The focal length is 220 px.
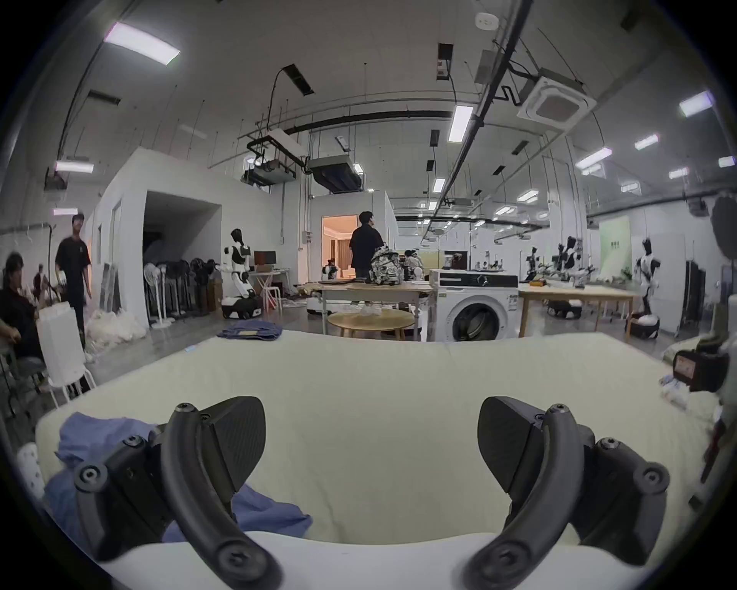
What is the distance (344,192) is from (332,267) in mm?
3763

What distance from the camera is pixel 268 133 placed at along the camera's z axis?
3.014 m

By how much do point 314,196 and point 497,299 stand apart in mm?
6657

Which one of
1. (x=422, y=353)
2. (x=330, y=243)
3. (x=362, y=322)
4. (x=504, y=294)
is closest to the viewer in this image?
(x=422, y=353)

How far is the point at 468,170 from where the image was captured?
7.424 m

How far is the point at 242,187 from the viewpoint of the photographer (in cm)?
451.1

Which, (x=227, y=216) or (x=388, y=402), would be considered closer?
(x=388, y=402)

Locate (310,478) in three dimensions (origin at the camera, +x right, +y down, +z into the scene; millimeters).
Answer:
(-93, 290, 260)

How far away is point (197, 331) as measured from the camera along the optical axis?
102.61 inches

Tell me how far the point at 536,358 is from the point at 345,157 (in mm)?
5543

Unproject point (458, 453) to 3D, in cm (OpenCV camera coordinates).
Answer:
(16.5, 29.0, 31.2)

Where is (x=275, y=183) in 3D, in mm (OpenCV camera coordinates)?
(-2763, -3320, 5567)

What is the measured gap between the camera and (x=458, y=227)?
7.538 metres

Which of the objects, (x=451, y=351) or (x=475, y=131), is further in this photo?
(x=475, y=131)

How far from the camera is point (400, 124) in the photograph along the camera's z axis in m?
5.218

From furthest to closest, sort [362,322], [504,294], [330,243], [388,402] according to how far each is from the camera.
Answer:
[330,243], [362,322], [504,294], [388,402]

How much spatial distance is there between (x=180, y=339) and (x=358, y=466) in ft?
10.688

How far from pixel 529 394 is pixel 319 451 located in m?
0.544

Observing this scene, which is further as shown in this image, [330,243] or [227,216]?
[330,243]

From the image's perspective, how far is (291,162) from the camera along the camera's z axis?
5402mm

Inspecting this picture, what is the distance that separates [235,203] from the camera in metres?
4.357

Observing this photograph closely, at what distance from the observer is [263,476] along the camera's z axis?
0.245 m

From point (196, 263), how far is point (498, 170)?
10684mm
